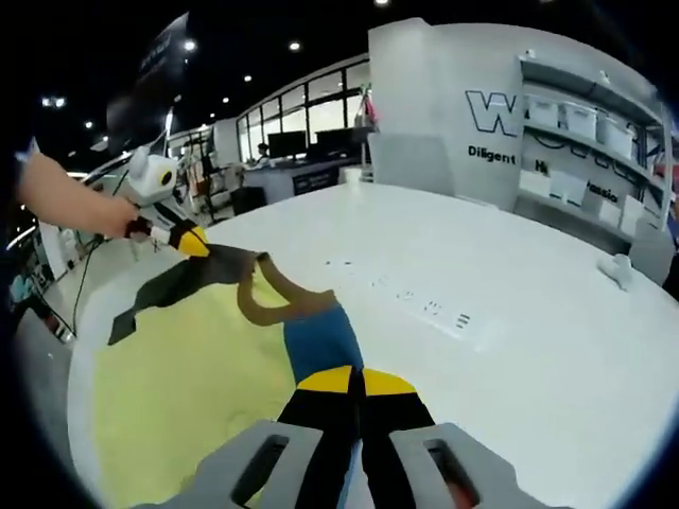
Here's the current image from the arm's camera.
Do you think the spot at column 363, row 247 or the blue fabric at pixel column 318, row 339 is closer to the camera?
the blue fabric at pixel column 318, row 339
Is the socket strip at pixel column 446, row 313 nearer the camera than the spot at column 363, row 145, or is it the reverse?
the socket strip at pixel column 446, row 313
For this image, determine the depth of the spot at column 319, row 179. Measure in m.
approx. 2.201 m
Guess how far the spot at column 332, row 120 is from the lens. Measure in m.
approx. 3.393 m
distance from camera to the spot at column 490, row 387 in m?
approx. 0.160 m
what depth is the spot at column 387, row 255 at
Measure in m.
approx. 0.383 m
